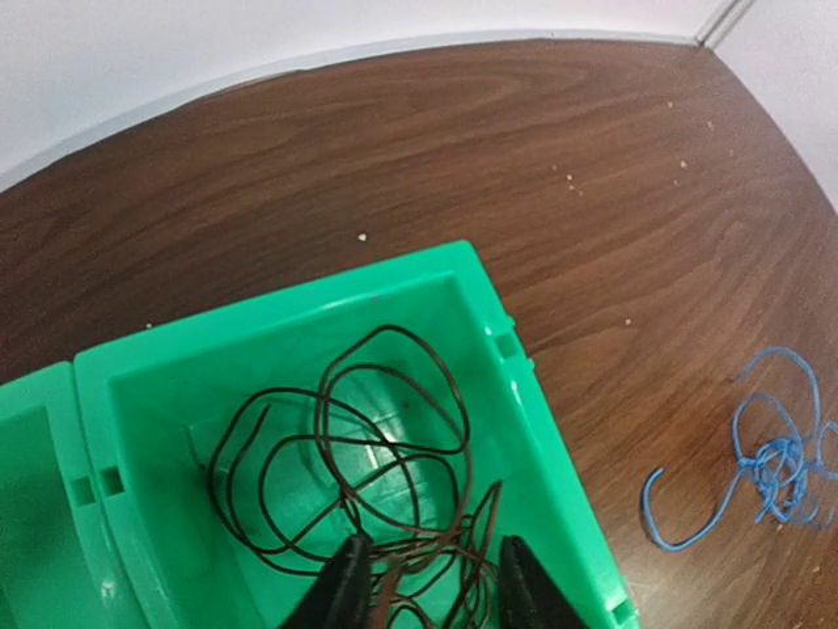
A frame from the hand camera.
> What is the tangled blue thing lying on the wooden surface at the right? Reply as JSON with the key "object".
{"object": "string or cord"}
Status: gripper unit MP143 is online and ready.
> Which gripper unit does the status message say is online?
The gripper unit that is online is MP143.
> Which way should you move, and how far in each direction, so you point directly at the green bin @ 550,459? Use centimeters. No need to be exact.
3 to the right / 1 up
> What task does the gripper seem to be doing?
Handling cord in a container
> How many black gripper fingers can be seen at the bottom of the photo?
There are two black gripper fingers.
